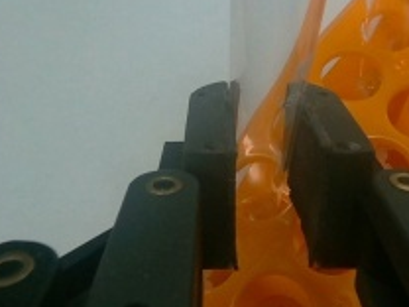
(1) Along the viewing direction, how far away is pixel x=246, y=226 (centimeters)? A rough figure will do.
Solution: The depth of pixel x=246, y=226 is 10 cm.
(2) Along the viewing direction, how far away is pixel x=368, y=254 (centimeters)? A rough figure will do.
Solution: The depth of pixel x=368, y=254 is 8 cm.
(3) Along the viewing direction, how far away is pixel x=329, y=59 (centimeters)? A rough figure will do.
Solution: The depth of pixel x=329, y=59 is 13 cm.
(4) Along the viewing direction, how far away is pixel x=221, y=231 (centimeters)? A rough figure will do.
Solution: The depth of pixel x=221, y=231 is 8 cm.
